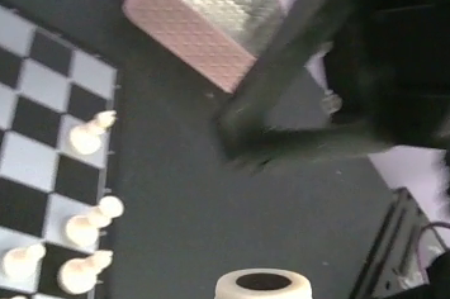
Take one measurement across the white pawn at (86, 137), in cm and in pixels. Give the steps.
Physical size ≈ 3.4 cm
Endpoints: (71, 146), (115, 122)
Size in the image = √((115 - 71)² + (146 - 122)²) = 50 px
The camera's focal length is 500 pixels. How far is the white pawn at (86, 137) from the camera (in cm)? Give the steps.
Distance from the camera = focal length × physical size / size in the image = 500 × 3.4 / 50 = 34.0 cm
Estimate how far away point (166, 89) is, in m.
0.453
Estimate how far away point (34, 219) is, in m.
0.279
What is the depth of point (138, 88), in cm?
42.5
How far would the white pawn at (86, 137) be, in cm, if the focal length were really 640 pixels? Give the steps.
Distance from the camera = focal length × physical size / size in the image = 640 × 3.4 / 50 = 43.5 cm
